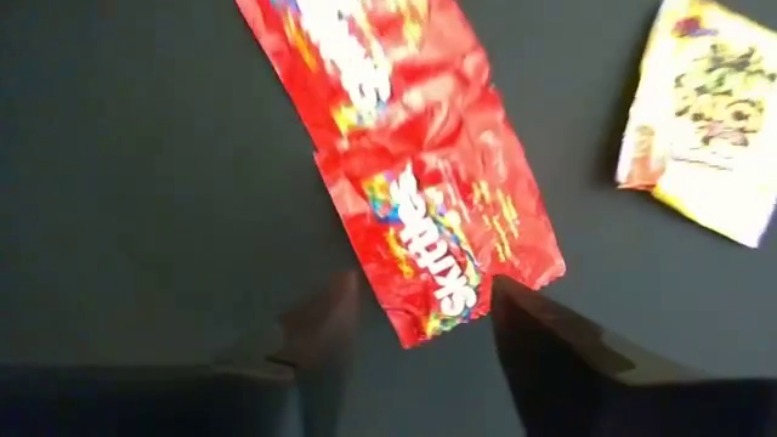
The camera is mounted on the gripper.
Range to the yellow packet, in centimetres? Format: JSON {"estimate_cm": 15}
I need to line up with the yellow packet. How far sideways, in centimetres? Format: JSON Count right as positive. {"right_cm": 11}
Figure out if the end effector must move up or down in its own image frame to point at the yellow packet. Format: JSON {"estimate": "up"}
